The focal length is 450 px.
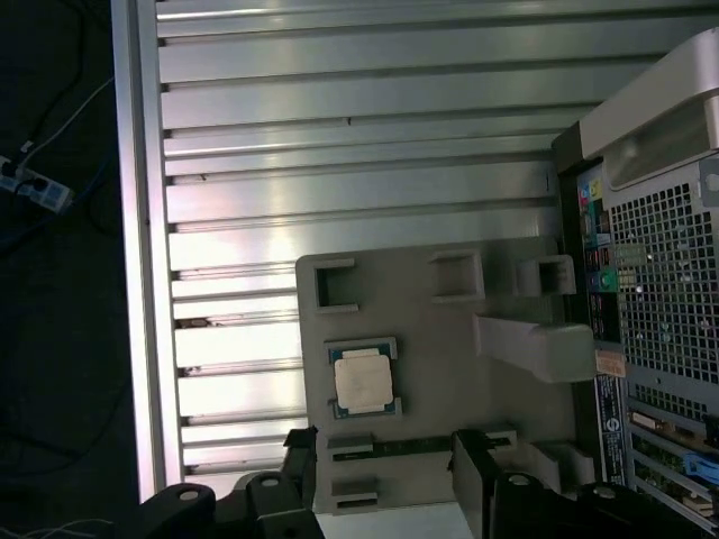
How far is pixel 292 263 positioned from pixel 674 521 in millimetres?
307

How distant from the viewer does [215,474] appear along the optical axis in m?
0.36

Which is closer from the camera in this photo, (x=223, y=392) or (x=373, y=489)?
(x=373, y=489)

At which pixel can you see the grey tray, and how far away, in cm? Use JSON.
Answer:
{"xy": [449, 282], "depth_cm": 36.1}

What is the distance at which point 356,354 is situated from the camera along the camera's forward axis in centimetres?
34.4

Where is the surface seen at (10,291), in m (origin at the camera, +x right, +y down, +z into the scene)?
(-0.907, 0.042, 1.142)

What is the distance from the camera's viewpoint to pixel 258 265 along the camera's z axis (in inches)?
14.37

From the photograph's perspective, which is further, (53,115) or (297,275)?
(53,115)

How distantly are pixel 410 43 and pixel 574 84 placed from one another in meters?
0.14

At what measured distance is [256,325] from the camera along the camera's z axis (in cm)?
36.2

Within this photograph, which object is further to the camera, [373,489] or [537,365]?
[373,489]

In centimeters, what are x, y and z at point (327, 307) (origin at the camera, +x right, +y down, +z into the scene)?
(-2.3, 2.3, 32.1)

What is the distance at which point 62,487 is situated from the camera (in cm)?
113.2

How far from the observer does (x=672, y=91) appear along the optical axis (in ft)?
0.75

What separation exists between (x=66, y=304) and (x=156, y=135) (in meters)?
1.00

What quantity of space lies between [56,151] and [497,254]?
4.142 ft

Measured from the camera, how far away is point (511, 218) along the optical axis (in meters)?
0.37

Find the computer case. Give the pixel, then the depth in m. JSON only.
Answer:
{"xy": [657, 258], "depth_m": 0.273}

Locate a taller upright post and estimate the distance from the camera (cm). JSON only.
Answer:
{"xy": [534, 347], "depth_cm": 23.2}

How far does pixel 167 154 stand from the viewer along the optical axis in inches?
14.40
